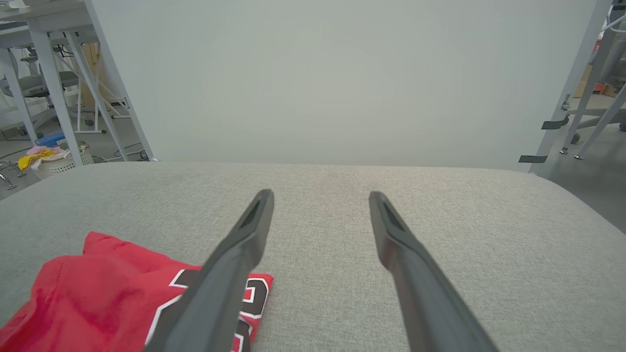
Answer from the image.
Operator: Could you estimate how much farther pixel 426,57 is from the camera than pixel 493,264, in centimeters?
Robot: ~28.6cm
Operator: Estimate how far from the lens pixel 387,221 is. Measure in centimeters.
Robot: ~8.5cm
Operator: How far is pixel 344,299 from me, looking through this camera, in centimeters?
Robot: ~21.9cm
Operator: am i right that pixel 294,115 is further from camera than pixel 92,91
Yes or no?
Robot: No
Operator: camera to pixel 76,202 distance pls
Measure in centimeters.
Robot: ~38.9cm
